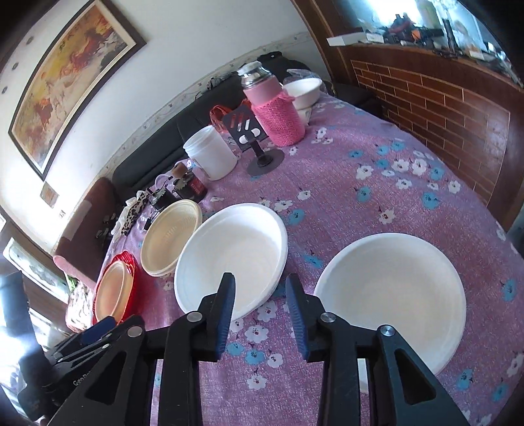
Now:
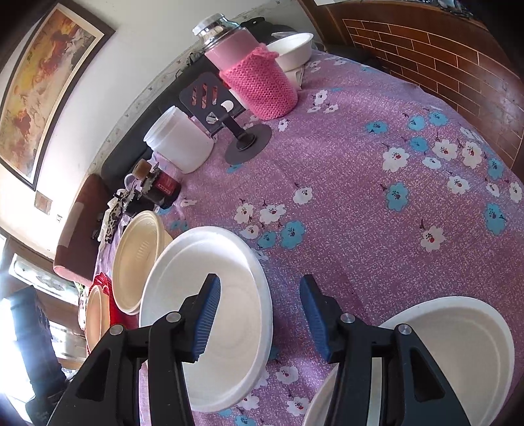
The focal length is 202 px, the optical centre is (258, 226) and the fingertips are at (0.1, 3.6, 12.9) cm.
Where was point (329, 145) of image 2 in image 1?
[324, 164]
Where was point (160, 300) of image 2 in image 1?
[195, 260]
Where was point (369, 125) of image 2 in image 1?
[351, 152]
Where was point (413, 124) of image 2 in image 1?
[380, 150]
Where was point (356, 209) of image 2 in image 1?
[338, 202]
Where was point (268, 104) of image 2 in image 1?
[284, 135]
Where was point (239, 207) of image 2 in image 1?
[259, 202]
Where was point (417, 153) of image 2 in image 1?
[379, 168]
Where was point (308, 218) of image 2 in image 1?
[307, 207]
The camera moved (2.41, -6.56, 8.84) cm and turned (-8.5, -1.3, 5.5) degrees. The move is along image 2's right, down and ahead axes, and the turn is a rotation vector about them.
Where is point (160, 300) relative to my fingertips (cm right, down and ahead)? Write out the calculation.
Same point in image 1: (195, 260)
Lens distortion: too large to triangulate
Estimated depth ≈ 18.0 cm
Right of the camera ≈ -10.1 cm
Down from the camera ≈ 7.6 cm
From the fingertips = (right, down, depth) − fingertips = (-10.1, 7.6, 18.0) − (0.1, 3.6, 12.9) = (-10.2, 4.0, 5.1) cm
Would the fingertips close on that exact spot? no
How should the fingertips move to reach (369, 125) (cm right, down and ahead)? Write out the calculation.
Same point in image 1: (351, 152)
Lens distortion: too large to triangulate
Estimated depth ≈ 16.7 cm
Right of the camera ≈ 11.5 cm
Down from the camera ≈ -10.5 cm
From the fingertips = (right, down, depth) − fingertips = (11.5, -10.5, 16.7) − (0.1, 3.6, 12.9) = (11.4, -14.1, 3.8) cm
Would the fingertips close on that exact spot? no
